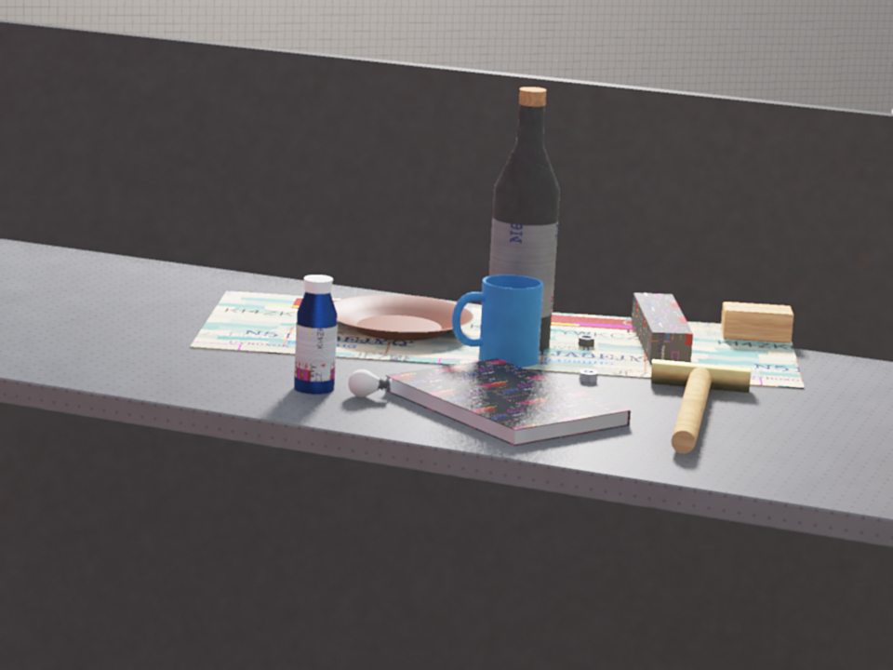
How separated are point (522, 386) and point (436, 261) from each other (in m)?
0.82

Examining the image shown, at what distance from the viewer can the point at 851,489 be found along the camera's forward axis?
2429mm

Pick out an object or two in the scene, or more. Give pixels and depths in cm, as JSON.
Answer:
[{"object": "bottle", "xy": [527, 208], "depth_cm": 282.3}, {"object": "plate", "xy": [399, 316], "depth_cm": 298.1}]

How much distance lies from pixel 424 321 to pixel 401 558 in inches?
28.18

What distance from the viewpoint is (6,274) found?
3.12 m

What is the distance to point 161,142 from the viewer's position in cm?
358.0

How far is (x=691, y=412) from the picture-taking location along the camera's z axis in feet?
8.44

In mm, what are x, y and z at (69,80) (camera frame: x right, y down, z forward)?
(-551, -372, 3610)

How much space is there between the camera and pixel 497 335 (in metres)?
2.79

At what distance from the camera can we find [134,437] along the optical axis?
3705 mm

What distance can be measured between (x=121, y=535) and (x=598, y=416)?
1.36 metres

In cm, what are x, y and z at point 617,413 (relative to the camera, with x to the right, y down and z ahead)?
(17.9, 8.3, 259.4)

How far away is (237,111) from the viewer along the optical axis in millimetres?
3527

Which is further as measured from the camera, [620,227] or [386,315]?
[620,227]

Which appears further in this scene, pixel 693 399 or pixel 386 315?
pixel 386 315

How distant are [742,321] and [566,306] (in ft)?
1.61

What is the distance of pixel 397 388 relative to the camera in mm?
2670

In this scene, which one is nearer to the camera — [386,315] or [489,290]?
[489,290]
